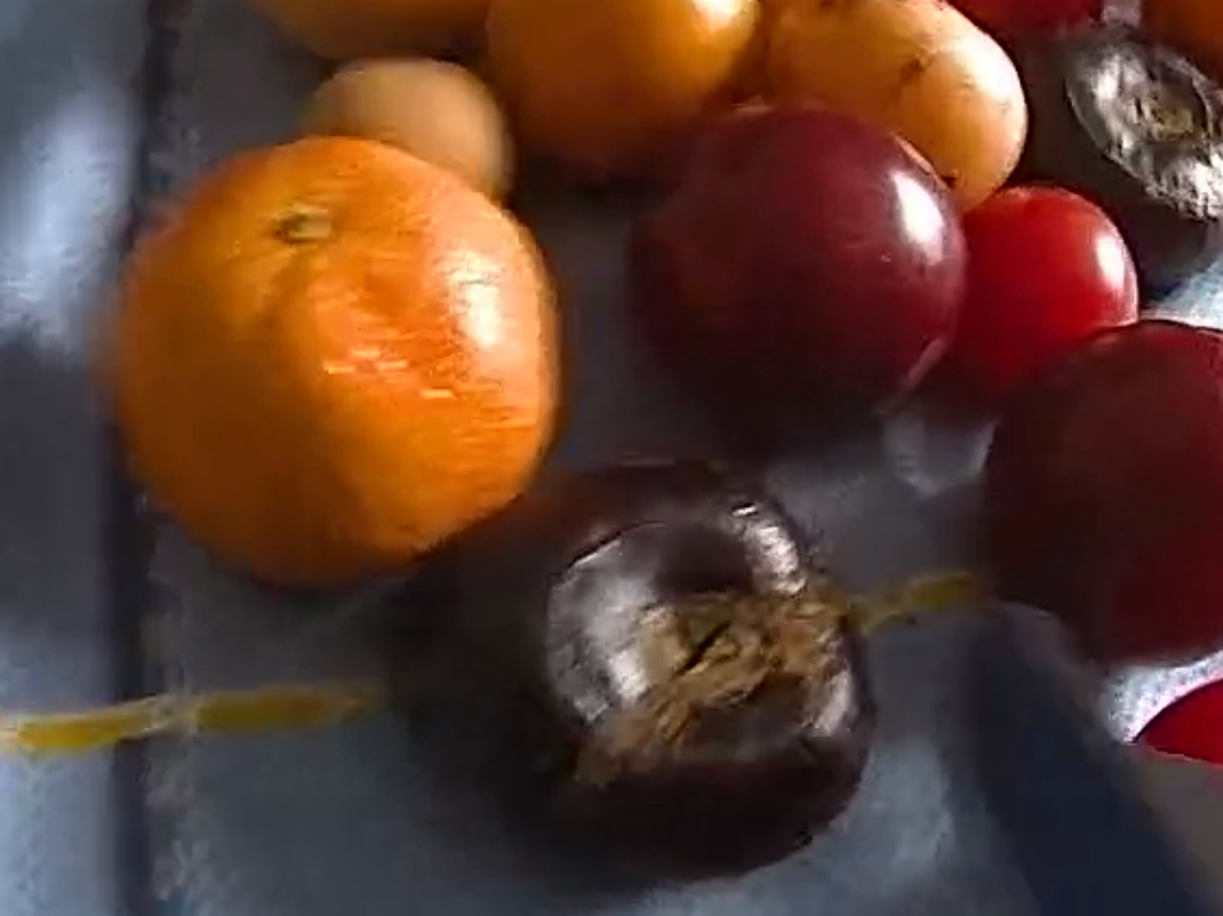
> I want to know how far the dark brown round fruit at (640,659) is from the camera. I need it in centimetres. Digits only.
12.3
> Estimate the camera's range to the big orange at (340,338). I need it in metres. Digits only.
0.124
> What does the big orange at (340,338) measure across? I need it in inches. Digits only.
1.8
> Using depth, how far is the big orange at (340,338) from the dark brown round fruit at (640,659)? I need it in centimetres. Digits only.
4.2
